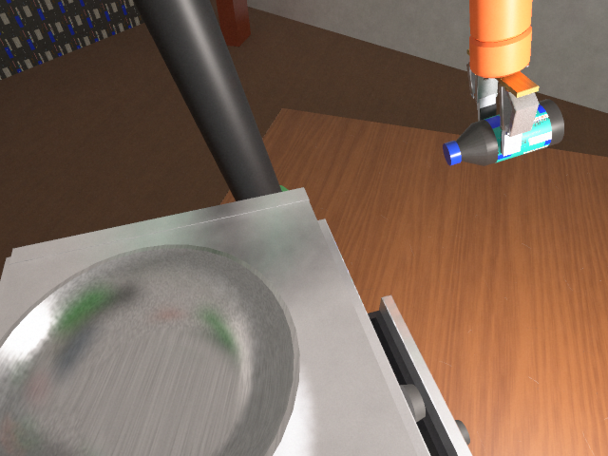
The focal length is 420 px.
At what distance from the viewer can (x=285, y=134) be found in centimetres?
95.4

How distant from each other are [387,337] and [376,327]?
0.086 ft

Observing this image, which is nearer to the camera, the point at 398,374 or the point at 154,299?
the point at 154,299

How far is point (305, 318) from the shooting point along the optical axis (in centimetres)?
26.9

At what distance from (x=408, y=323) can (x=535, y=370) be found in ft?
0.575

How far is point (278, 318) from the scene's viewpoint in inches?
9.02

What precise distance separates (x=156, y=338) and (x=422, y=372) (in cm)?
27.2

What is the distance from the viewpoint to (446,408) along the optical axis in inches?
15.38

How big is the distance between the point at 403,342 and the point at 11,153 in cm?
263.1

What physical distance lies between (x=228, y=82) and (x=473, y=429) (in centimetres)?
49.4

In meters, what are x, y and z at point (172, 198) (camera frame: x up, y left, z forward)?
(0.146, 0.645, 2.055)

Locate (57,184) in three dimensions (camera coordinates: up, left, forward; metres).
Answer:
(0.221, 1.262, 2.148)

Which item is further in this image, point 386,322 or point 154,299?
point 386,322

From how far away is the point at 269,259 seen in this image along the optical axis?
0.303 metres

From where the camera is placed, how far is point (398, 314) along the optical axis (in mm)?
460

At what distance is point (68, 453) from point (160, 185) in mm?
2031

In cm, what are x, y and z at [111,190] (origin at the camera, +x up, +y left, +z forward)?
(18.8, 96.7, 210.6)

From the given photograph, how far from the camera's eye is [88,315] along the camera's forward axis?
0.249 metres

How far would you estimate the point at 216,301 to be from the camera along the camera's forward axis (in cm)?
26.0

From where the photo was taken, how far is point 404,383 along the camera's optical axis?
1.443ft
